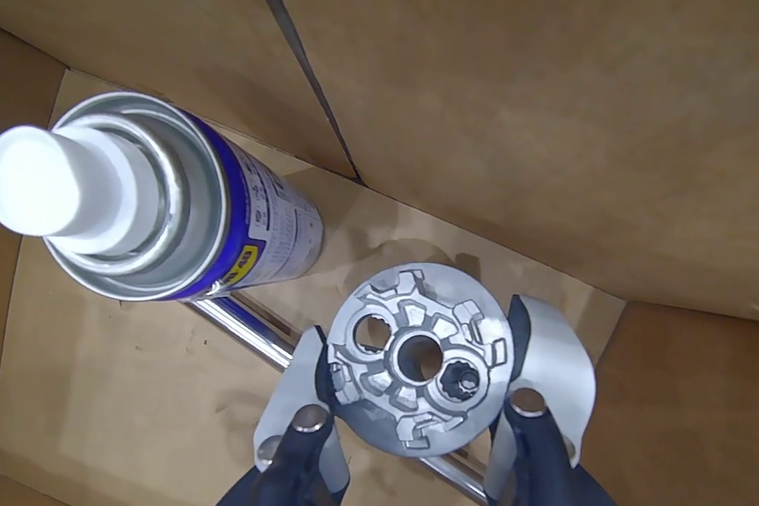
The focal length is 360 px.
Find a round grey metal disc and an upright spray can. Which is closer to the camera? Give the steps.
Round grey metal disc: at (409, 401), depth ≈ 10.2 cm
Upright spray can: at (185, 214), depth ≈ 7.2 cm
Depths: 7.2 < 10.2
Closer: upright spray can
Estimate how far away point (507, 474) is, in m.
0.087
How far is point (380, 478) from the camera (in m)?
0.191
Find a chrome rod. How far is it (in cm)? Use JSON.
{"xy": [261, 332], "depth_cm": 16.5}
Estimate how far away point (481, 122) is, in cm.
6.6
